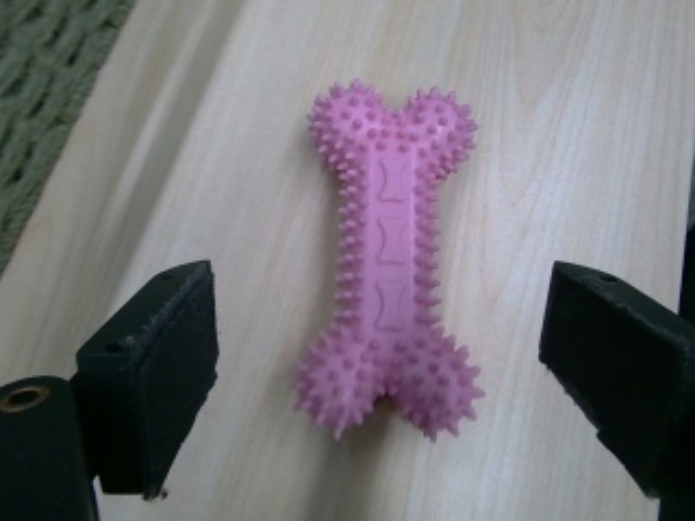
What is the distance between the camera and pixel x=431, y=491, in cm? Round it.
16 centimetres
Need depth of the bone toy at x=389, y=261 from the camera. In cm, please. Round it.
15 centimetres
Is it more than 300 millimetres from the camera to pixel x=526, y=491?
no
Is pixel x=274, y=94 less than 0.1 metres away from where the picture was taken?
no
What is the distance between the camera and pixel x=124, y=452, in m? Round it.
0.07 metres
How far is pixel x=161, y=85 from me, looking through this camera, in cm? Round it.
19 centimetres
